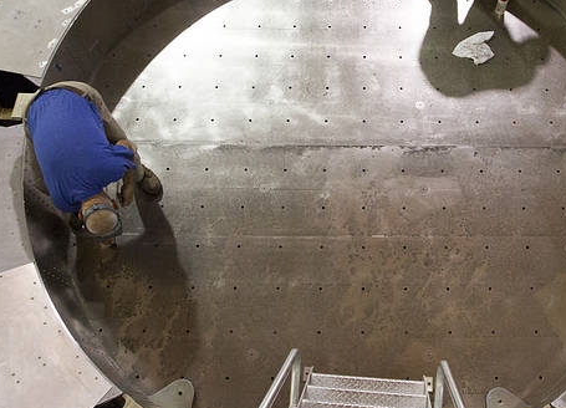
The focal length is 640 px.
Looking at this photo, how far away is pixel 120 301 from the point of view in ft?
14.9

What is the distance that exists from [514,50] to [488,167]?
1.11 m

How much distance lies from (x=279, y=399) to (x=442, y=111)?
7.82 ft

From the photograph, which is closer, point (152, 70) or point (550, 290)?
point (550, 290)

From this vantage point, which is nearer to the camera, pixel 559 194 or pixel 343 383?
pixel 343 383

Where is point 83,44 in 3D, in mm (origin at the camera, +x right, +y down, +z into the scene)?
(-1461, -1198, 4793)

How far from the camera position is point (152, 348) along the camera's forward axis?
14.5ft

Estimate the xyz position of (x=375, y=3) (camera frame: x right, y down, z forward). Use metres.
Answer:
(0.79, -1.72, 5.25)

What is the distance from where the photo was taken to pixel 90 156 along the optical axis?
3.49m

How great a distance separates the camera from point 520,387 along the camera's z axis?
4126 millimetres

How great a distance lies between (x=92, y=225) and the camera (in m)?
3.56

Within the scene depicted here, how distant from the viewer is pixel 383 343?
4.32 metres

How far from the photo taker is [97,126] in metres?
3.62

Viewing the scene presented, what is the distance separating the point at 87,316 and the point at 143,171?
3.35 ft

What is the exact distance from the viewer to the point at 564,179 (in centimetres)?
455

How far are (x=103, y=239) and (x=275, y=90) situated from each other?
5.50 feet

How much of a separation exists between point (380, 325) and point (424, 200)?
36.9 inches

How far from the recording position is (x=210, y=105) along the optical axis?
5.01m

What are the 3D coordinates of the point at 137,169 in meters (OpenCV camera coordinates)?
(-0.95, -0.24, 4.36)

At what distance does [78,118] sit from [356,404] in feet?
6.91
